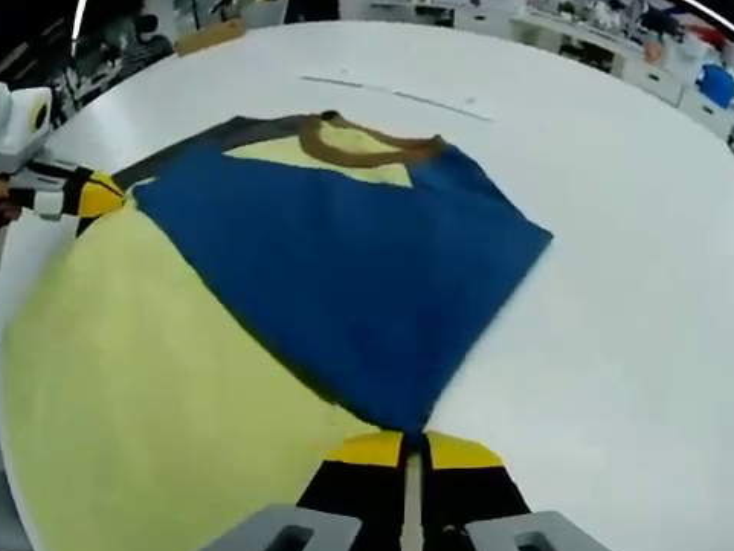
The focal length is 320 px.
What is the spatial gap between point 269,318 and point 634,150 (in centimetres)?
38.8

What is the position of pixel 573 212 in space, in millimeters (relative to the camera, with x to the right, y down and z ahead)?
(140, -44, 187)

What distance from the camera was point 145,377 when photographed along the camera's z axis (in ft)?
0.447

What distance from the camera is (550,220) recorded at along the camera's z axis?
0.602 ft

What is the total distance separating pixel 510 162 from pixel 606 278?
0.398 feet

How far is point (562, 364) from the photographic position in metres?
0.126

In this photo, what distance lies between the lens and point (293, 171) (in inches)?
8.74

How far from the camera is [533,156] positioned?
0.761 ft

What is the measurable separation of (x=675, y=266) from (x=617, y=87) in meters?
0.522

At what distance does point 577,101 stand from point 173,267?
49.1 centimetres

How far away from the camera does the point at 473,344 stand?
137 millimetres

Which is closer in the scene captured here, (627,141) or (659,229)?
(659,229)

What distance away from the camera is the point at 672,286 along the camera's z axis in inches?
5.58

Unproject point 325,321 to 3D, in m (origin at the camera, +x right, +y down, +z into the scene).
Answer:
(-0.019, 0.021, 0.146)

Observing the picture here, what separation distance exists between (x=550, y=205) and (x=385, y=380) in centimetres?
16.3

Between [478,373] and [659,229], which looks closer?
[478,373]

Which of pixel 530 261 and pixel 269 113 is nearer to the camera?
pixel 530 261

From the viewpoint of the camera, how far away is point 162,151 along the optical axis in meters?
0.300

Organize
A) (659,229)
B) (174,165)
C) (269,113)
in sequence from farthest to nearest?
(269,113) → (174,165) → (659,229)

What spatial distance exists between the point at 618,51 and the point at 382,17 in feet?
6.024

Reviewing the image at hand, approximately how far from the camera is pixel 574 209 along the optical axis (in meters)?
0.190

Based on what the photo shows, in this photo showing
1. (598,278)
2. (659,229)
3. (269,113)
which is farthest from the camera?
(269,113)

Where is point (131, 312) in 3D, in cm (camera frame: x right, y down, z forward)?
(-14.8, 2.2, 16.3)
